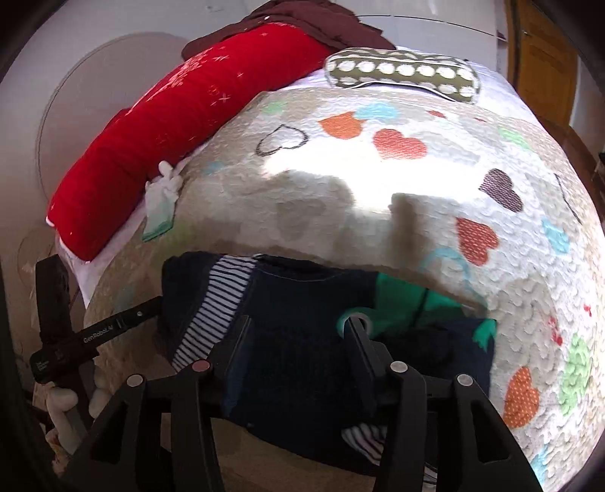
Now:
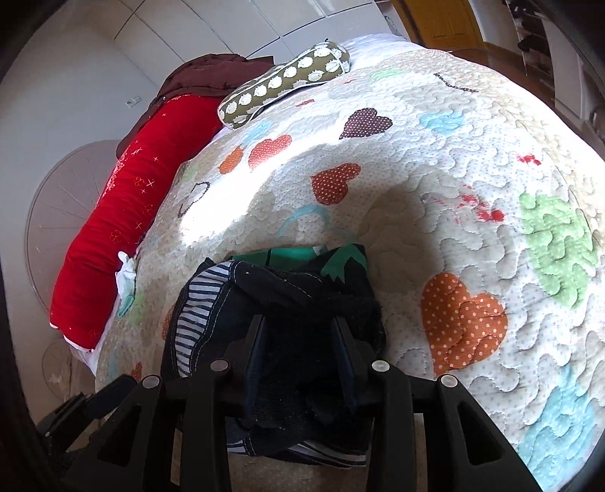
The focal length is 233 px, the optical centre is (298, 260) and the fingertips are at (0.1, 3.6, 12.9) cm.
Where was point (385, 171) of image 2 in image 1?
[514, 259]
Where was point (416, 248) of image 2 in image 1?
[520, 341]
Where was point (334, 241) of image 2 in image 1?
[472, 303]
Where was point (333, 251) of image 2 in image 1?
[480, 320]
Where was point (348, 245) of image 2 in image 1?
[490, 320]
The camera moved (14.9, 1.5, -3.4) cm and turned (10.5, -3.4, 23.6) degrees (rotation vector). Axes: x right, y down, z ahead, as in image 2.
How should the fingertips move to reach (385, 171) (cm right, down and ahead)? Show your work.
In image 1: (514, 259)
Lens distortion: too large to triangulate
Depth ≈ 19.6 cm
Right of the camera ≈ 8.1 cm
Down from the camera ≈ -8.3 cm
From the fingertips = (right, down, depth) - fingertips = (8.1, -8.3, 19.6) - (0.1, 3.6, 12.9) = (8.0, -11.9, 6.7) cm
If I closed now, would that point be between the fingertips? no
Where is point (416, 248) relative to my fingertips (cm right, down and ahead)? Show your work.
In image 1: (520, 341)
Lens distortion: too large to triangulate
Depth ≈ 14.4 cm
Right of the camera ≈ 8.0 cm
Down from the camera ≈ -0.9 cm
From the fingertips = (right, down, depth) - fingertips = (8.0, -0.9, 14.4) - (0.1, 3.6, 12.9) = (7.9, -4.5, 1.5) cm
If I closed now, would that point be between the fingertips? no
